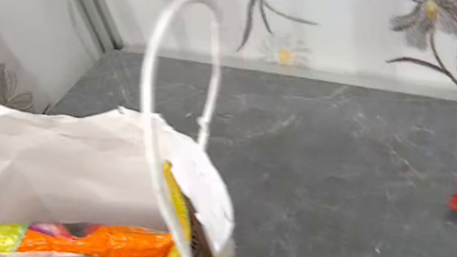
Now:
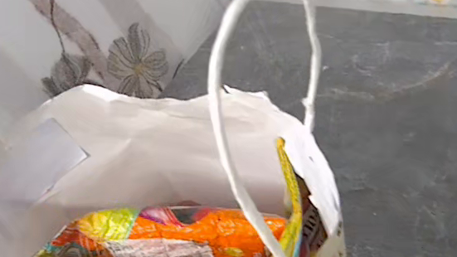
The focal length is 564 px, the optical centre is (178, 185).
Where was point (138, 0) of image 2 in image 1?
[6, 41]
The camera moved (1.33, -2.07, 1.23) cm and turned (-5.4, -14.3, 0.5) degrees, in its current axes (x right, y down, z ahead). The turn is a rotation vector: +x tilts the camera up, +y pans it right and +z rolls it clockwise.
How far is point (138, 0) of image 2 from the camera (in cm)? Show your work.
Same point in image 1: (6, 41)
Lens distortion: small, but non-square pixels can throw off triangulation
Depth by eye ≈ 80.0 cm
